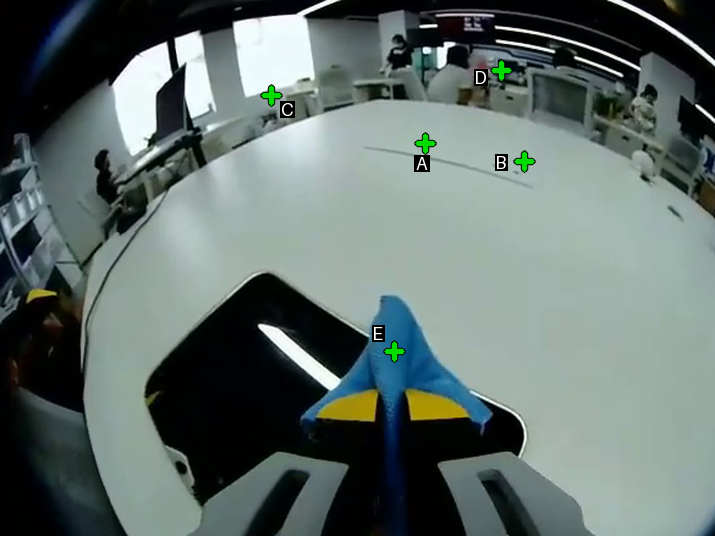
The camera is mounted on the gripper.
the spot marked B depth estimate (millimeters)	340
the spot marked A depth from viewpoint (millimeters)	418
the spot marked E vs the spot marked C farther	spot marked C
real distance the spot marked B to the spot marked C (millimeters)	5256
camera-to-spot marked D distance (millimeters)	3464
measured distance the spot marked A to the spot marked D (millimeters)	5580
